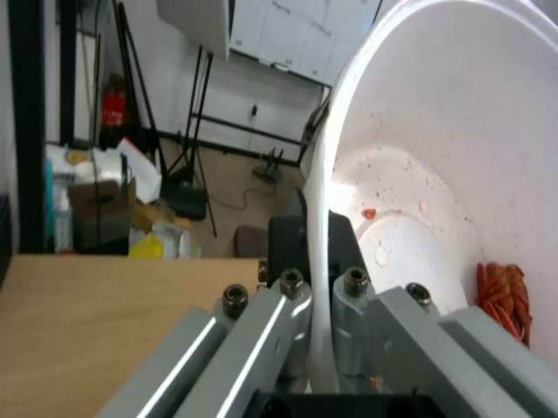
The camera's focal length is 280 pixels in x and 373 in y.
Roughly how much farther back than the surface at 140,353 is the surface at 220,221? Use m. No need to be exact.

1.9m

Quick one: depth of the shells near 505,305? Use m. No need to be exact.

0.2m

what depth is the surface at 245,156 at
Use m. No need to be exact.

3.3m

